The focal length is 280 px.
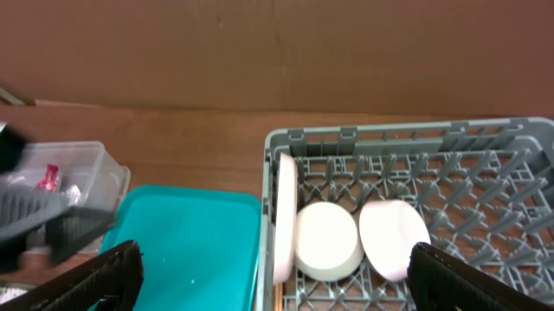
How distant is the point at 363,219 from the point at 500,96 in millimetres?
409

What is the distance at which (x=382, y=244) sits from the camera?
1.267 feet

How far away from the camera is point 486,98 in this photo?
562 millimetres

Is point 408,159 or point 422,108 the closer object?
point 408,159

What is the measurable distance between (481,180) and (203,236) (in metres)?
0.52

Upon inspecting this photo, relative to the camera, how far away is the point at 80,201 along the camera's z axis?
1.592ft

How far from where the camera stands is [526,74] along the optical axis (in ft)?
1.65

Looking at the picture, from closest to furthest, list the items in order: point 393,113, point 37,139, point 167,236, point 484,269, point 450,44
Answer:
point 484,269
point 450,44
point 167,236
point 393,113
point 37,139

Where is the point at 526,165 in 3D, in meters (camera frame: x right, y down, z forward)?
(0.453, 0.020, 0.499)

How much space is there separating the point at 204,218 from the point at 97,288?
495 mm

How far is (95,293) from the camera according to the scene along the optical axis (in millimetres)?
71

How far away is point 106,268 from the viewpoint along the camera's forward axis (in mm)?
76

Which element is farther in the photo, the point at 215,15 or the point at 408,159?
the point at 408,159

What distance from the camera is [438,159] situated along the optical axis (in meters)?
0.55

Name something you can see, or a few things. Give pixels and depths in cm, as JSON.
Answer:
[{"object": "brown cardboard wall", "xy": [277, 52], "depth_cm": 54.7}, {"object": "plate", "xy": [286, 215], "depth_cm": 32.8}, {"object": "pinkish bowl", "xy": [394, 238], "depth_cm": 38.4}]

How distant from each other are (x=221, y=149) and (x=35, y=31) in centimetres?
46.7

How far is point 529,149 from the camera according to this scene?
50.0cm

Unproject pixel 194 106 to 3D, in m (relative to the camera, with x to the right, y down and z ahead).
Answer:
(-0.207, -0.123, 0.724)
